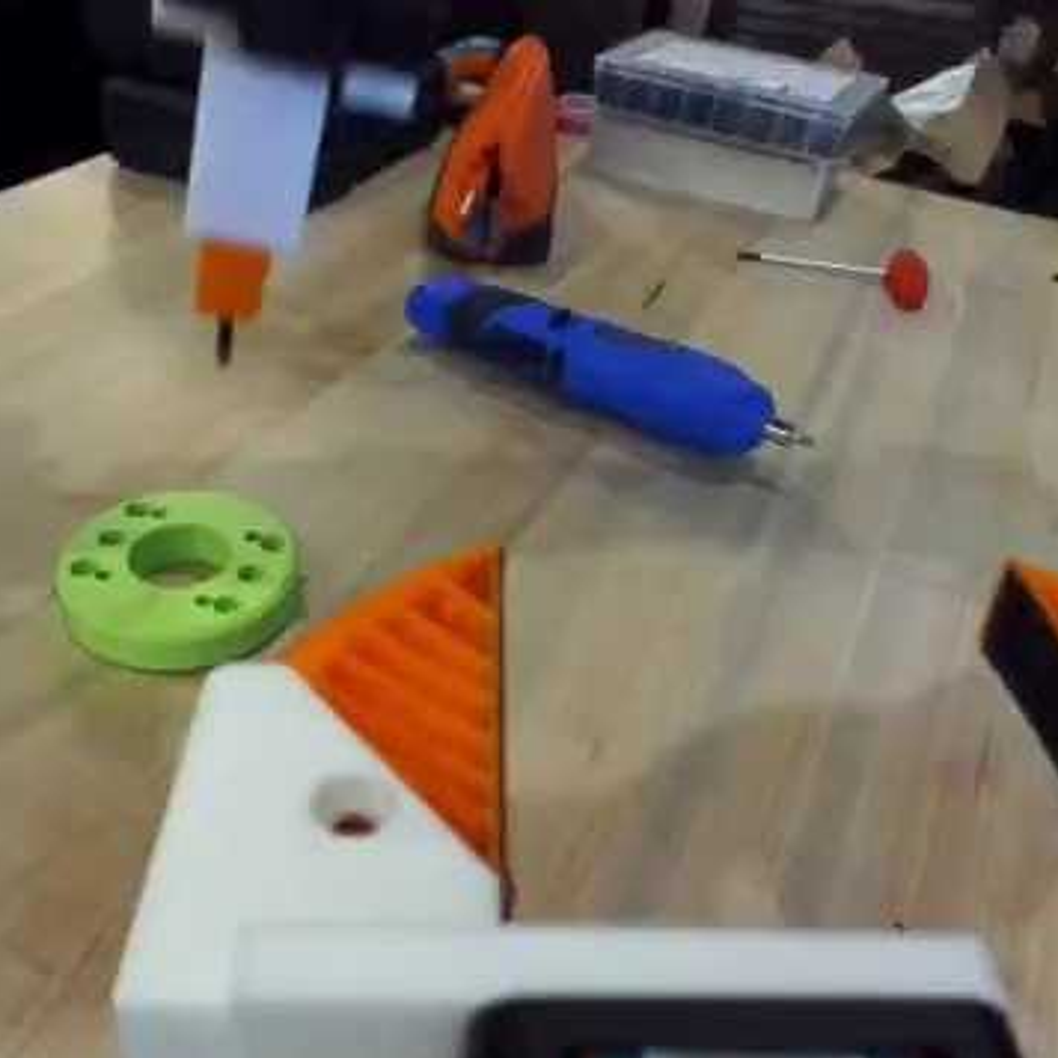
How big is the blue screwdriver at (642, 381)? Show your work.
Real span ≈ 22.2 cm
Opposite edges: (409, 304), (810, 437)
Span in pixels = √((810 − 409)² + (437 − 304)²) = 422 px
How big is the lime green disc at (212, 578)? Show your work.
Real span ≈ 8.5 cm
Opposite edges: (57, 589), (297, 573)
Span in pixels = √((297 − 57)² + (589 − 573)²) = 241 px
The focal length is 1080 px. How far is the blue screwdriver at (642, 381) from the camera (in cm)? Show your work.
Depth = focal length × real span ÷ span in pixels = 1080 × 22.2 ÷ 422 = 56.8 cm
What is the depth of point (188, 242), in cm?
68.2
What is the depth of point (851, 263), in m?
0.757
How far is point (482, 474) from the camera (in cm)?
50.6
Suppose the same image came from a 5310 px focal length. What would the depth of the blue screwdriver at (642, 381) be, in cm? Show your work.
Depth = focal length × real span ÷ span in pixels = 5310 × 22.2 ÷ 422 = 279.3 cm
